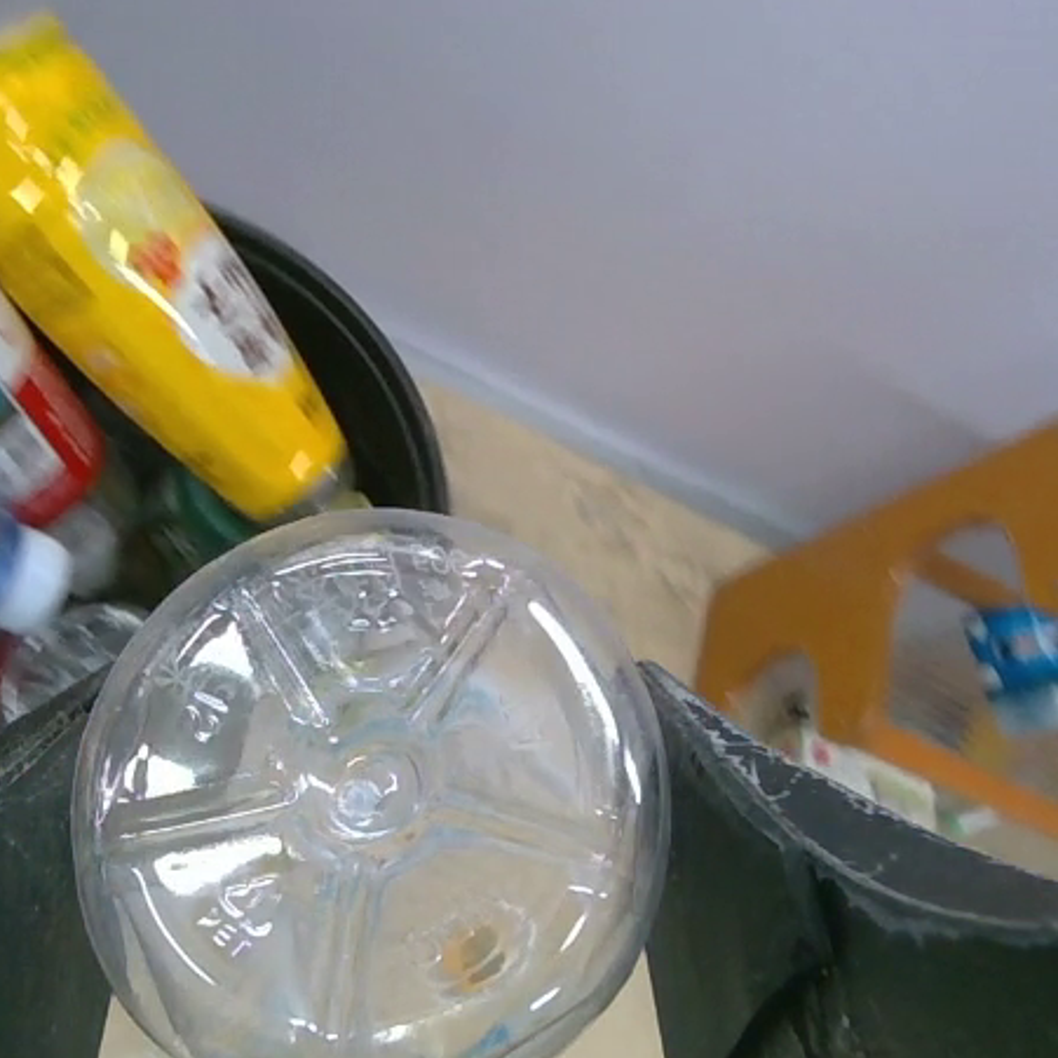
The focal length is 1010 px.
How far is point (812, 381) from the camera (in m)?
0.64
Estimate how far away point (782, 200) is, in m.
0.54
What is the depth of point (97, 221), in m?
0.31
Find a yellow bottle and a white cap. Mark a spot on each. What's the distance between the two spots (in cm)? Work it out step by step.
Yellow bottle: at (19, 141), depth ~ 29.3 cm
White cap: at (26, 604), depth ~ 31.0 cm
Difference in the image plane ~ 13.6 cm
Depth difference = 31.0 - 29.3 = 1.7 cm
Distance = sqrt(difference in the image plane**2 + depth difference**2) = sqrt(13.6**2 + 1.7**2) = 13.7 cm
